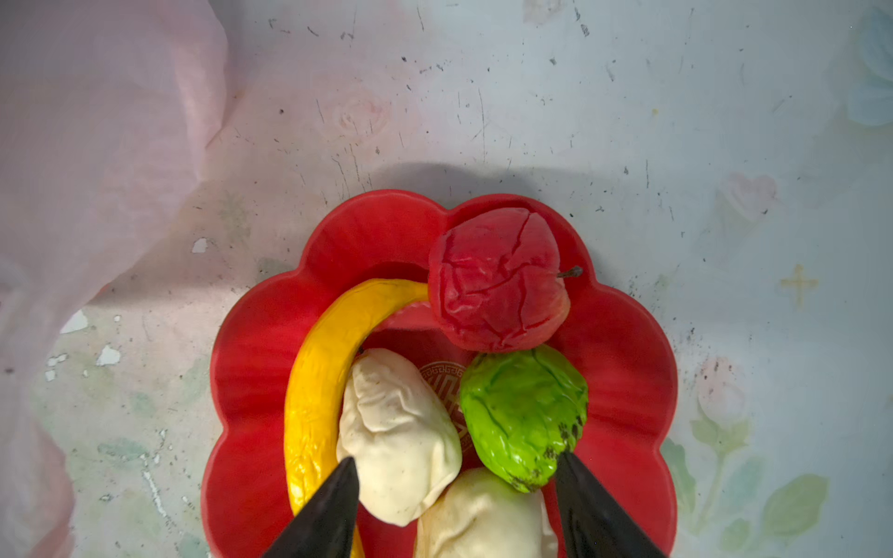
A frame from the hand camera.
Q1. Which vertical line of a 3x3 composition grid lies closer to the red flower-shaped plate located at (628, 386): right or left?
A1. Right.

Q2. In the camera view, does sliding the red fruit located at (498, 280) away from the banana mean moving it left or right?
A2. Right.

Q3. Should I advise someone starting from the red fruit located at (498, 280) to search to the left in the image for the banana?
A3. Yes.

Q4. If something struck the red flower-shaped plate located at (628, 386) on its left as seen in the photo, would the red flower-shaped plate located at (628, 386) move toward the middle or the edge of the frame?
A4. The edge.

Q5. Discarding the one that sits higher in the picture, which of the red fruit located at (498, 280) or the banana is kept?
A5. The banana.

